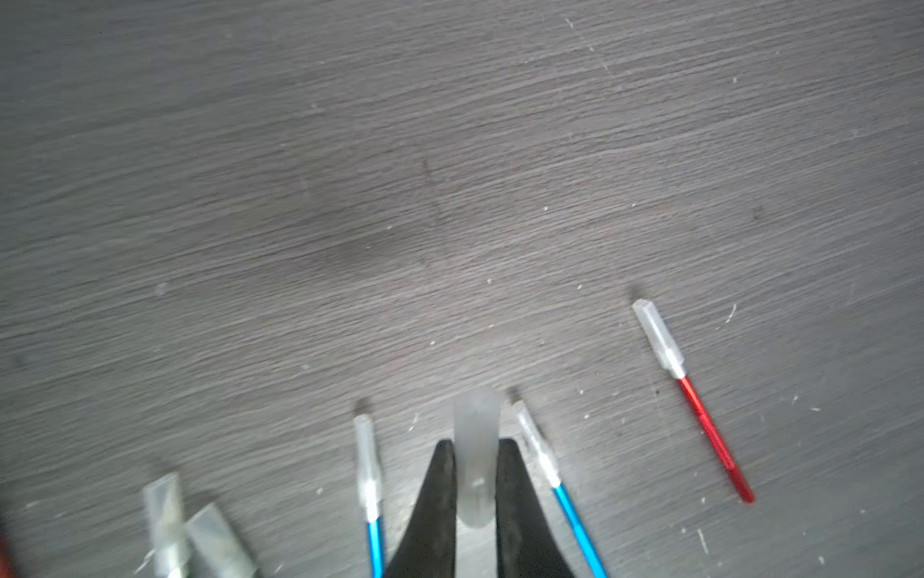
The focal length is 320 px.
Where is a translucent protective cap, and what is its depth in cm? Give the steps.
Position in the image: (669, 354)
Opposite edges: (641, 299), (680, 378)
Apparent size = √((680 - 641)² + (378 - 299)²) = 88 px
Physical size ≈ 5.1 cm
Depth = focal length × physical size / apparent size = 320 × 5.1 / 88 = 18.5 cm
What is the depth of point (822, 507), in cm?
21.6
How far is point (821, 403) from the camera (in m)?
0.213
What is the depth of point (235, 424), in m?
0.164
